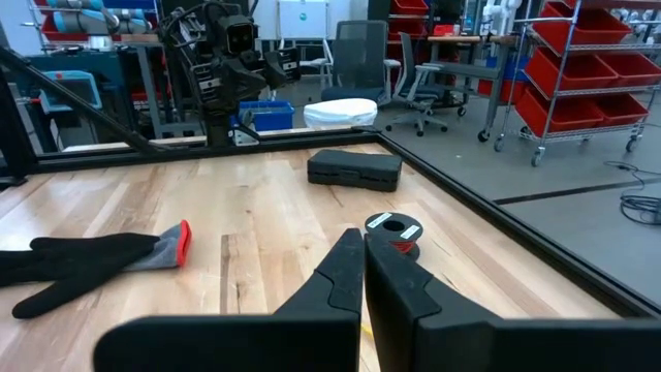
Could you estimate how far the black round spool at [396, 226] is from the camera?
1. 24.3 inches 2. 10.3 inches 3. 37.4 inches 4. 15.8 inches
4
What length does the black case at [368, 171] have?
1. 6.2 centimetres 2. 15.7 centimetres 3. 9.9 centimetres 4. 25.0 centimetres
2
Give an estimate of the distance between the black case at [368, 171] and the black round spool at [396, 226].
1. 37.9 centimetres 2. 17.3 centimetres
2
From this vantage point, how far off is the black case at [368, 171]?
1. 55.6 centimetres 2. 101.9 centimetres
1
